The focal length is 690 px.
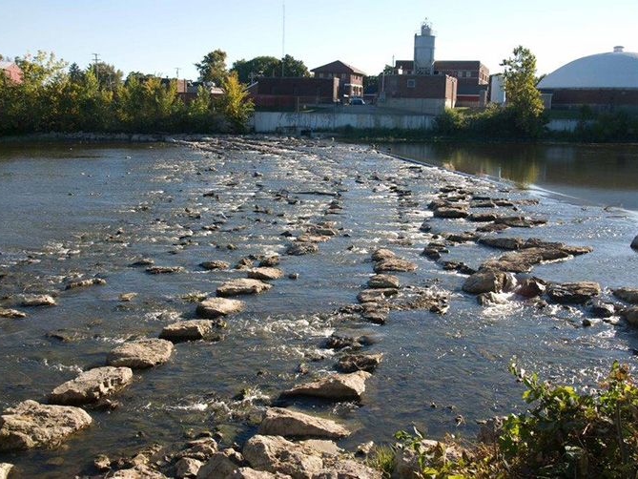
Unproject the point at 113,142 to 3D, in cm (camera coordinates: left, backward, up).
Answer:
(2121, -7147, 997)

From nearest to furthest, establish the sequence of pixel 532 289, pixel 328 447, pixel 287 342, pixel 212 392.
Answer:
1. pixel 328 447
2. pixel 212 392
3. pixel 287 342
4. pixel 532 289

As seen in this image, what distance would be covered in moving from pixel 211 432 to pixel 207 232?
1345cm

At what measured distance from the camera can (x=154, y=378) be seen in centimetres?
994

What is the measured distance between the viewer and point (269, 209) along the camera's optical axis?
2614cm

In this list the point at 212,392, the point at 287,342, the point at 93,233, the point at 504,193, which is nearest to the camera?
the point at 212,392

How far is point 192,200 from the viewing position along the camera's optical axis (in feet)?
93.8

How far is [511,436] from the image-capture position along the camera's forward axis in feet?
17.9

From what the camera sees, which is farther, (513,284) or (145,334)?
(513,284)

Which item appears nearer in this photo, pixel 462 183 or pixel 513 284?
pixel 513 284

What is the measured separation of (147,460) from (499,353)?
239 inches

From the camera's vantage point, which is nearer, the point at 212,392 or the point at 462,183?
the point at 212,392

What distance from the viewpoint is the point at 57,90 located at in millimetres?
78292

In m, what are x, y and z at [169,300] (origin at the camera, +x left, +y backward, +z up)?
(2.99, -13.84, -1.21)

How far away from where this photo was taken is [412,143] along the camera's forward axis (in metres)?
78.0

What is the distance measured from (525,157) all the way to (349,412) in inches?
2125

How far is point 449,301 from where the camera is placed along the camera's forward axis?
46.3ft

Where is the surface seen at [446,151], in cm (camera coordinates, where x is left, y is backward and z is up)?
(-1231, -6631, 850)

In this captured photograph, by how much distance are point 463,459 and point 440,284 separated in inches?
389

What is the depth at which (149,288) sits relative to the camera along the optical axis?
48.2 feet

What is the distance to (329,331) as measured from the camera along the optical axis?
1212 centimetres

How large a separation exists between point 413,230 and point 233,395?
13.7m

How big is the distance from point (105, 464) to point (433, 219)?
60.5 feet
